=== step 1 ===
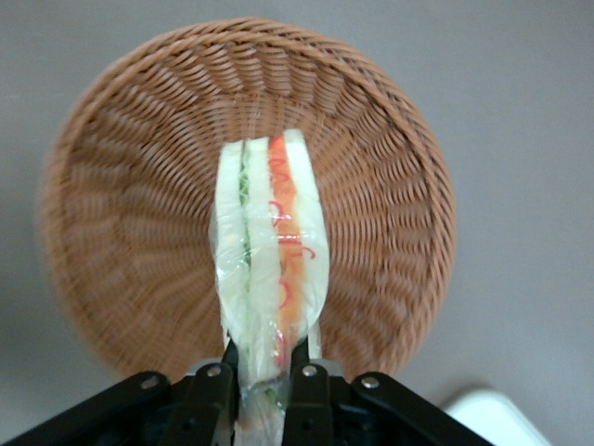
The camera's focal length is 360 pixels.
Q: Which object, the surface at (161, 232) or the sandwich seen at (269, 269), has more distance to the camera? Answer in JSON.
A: {"estimate": "surface at (161, 232)"}
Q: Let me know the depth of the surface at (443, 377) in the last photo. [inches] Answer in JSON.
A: {"estimate_in": 13.1}
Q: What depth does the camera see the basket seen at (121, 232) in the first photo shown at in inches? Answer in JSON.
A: {"estimate_in": 11.7}
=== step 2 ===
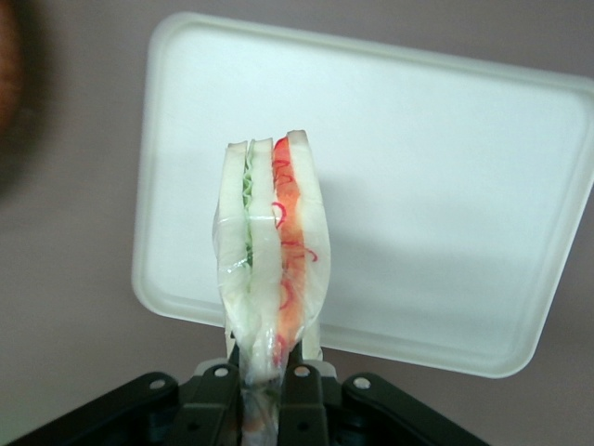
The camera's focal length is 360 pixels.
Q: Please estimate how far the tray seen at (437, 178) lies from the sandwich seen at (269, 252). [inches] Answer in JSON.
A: {"estimate_in": 9.0}
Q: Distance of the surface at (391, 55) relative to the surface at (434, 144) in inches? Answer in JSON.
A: {"estimate_in": 3.2}
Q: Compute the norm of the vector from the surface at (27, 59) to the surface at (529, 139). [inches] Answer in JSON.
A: {"estimate_in": 16.9}
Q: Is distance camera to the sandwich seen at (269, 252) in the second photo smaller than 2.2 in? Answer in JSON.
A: {"estimate": false}
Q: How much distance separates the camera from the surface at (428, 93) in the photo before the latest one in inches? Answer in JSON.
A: {"estimate_in": 11.5}
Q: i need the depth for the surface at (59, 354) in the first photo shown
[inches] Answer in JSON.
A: {"estimate_in": 12.8}
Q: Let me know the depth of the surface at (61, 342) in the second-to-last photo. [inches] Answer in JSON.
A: {"estimate_in": 12.7}
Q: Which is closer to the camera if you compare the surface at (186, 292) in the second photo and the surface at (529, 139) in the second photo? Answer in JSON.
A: {"estimate": "surface at (529, 139) in the second photo"}
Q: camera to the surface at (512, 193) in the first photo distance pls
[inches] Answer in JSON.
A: {"estimate_in": 12.1}
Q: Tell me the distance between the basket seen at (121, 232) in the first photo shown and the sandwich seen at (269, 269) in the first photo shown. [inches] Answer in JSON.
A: {"estimate_in": 8.2}
